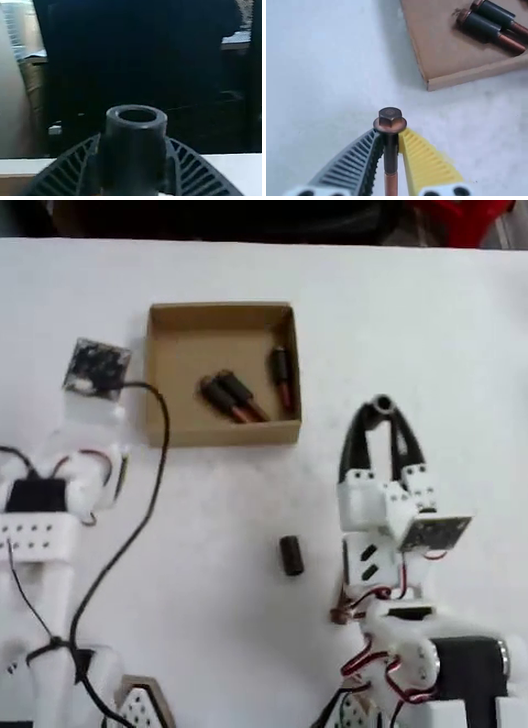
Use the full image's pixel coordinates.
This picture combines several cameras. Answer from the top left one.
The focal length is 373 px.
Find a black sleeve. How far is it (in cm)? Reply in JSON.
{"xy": [134, 166], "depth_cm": 11.7}
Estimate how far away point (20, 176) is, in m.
0.332
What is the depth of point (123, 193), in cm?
12.0
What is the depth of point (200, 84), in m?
0.726
